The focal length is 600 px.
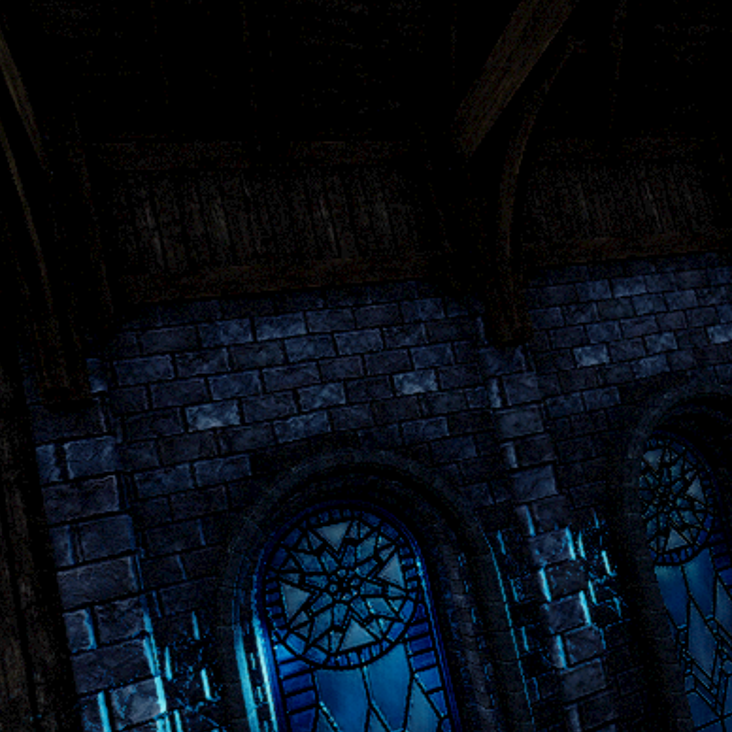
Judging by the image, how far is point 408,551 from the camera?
14.6 feet

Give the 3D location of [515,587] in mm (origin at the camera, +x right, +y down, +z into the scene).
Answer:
(1095, 1624, 4174)

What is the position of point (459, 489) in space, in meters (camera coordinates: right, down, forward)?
(0.68, 0.91, 4.27)

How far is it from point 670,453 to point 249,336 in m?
3.87

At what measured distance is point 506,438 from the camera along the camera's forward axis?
4.41 meters

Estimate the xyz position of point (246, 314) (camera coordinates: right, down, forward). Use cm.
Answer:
(-80, -33, 424)

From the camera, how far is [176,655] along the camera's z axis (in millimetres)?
3535

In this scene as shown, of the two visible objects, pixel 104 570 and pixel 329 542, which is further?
pixel 329 542

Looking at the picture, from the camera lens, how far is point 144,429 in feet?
12.7

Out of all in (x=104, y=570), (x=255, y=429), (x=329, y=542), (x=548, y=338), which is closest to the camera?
(x=104, y=570)

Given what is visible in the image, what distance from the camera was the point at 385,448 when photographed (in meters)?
4.22

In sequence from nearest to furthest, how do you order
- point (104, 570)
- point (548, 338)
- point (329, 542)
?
point (104, 570), point (329, 542), point (548, 338)

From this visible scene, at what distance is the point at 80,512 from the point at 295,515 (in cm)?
140

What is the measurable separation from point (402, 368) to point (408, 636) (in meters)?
1.99

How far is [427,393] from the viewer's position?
4418 millimetres

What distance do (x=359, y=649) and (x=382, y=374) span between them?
2.00 meters

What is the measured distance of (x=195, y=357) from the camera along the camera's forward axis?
407 cm

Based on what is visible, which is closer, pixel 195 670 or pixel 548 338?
pixel 195 670

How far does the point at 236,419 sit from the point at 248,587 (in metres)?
1.08

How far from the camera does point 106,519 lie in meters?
3.60

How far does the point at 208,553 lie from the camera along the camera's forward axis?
147 inches

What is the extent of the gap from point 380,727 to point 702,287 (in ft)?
15.1
